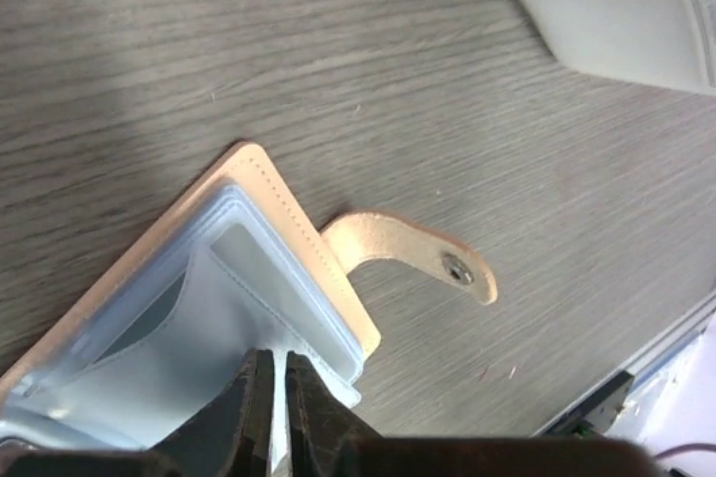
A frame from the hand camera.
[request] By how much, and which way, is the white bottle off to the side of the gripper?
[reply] Roughly 97 millimeters to the right.
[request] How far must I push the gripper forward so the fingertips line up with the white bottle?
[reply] 60 millimeters forward.
